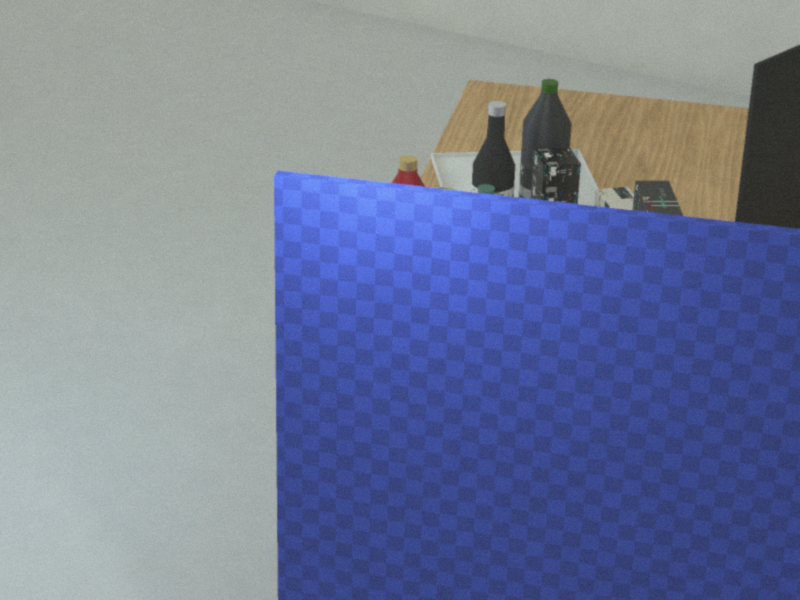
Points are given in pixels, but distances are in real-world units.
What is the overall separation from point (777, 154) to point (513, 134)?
2.739 feet

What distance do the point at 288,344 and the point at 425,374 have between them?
204 mm

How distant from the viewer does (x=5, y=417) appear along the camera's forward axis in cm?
409.6

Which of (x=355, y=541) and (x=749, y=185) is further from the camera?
(x=749, y=185)

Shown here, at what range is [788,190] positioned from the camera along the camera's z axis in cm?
319.6

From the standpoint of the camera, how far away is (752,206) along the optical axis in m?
3.123

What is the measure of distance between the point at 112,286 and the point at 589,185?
1.516 metres

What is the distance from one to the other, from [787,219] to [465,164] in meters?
0.733

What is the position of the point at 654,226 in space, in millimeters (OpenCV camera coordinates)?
(340, -98, 2458)

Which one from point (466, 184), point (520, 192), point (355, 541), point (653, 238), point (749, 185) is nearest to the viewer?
point (653, 238)

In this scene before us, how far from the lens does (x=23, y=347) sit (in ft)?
14.338

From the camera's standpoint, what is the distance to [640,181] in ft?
10.142

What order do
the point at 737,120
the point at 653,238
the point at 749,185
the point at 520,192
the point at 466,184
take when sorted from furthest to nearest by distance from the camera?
the point at 737,120 → the point at 466,184 → the point at 520,192 → the point at 749,185 → the point at 653,238

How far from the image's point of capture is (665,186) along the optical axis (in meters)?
3.076

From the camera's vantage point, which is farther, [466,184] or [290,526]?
[466,184]

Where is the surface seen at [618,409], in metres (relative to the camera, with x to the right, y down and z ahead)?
(0.309, 0.155, 2.601)

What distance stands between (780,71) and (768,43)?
2824 mm

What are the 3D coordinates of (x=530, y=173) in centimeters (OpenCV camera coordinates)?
(23.5, -22.8, 331.9)

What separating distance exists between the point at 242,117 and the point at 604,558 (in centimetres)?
315.7

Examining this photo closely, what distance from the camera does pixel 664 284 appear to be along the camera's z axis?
249.5 centimetres

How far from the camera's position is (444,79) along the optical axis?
234.27 inches

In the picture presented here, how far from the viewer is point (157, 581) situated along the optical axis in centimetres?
358.6
